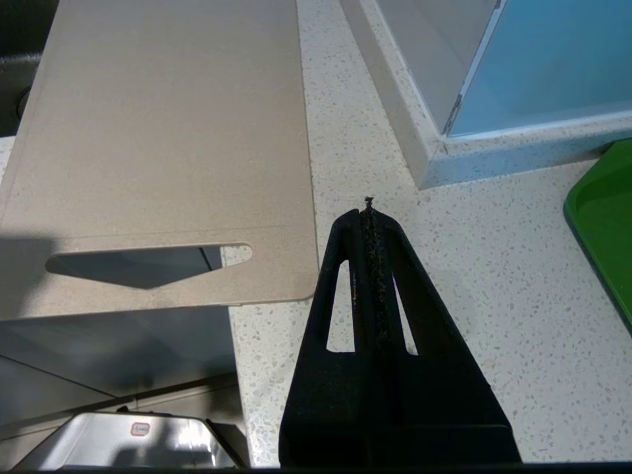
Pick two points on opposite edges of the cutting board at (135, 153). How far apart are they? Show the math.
Actual size: about 26.0 cm
Endpoints: (8, 162), (307, 142)
Size in the image = sqrt((307 - 8)^2 + (162 - 142)^2) = 300 px
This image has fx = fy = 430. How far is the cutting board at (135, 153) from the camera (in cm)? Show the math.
Depth = focal length * actual size / size in the image = 430 * 26.0 / 300 = 37.3 cm
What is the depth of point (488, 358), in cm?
30.0
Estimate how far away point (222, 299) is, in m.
0.308
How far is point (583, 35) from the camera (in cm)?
27.3
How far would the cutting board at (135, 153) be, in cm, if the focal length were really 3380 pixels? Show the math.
Depth = focal length * actual size / size in the image = 3380 * 26.0 / 300 = 292.9 cm
